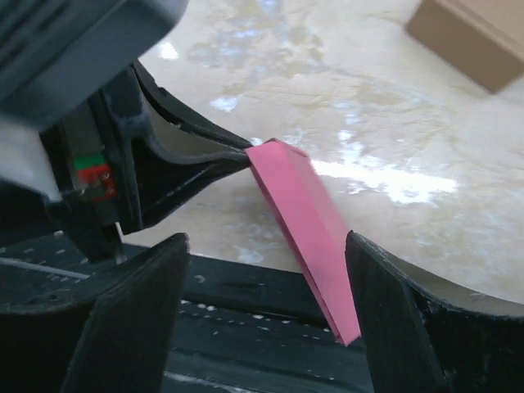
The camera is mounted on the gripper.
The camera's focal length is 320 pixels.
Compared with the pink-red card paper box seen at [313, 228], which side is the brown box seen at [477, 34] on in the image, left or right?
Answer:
Right
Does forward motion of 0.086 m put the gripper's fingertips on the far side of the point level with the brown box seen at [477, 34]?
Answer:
No
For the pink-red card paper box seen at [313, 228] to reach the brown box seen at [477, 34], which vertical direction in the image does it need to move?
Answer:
Up
